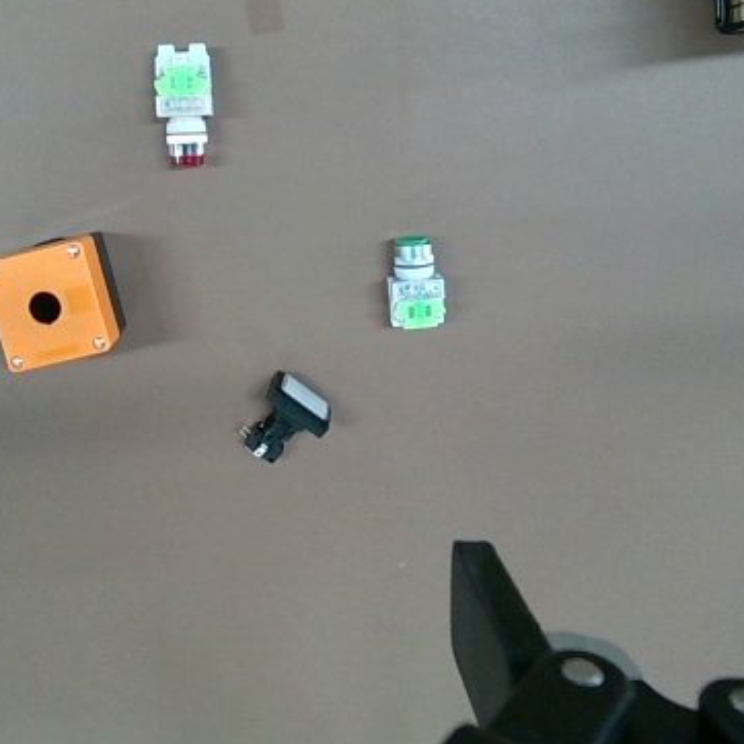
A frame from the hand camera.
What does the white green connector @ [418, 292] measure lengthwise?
2.5 inches
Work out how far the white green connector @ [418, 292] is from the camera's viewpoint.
22.1 inches
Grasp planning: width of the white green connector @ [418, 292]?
1.6 inches
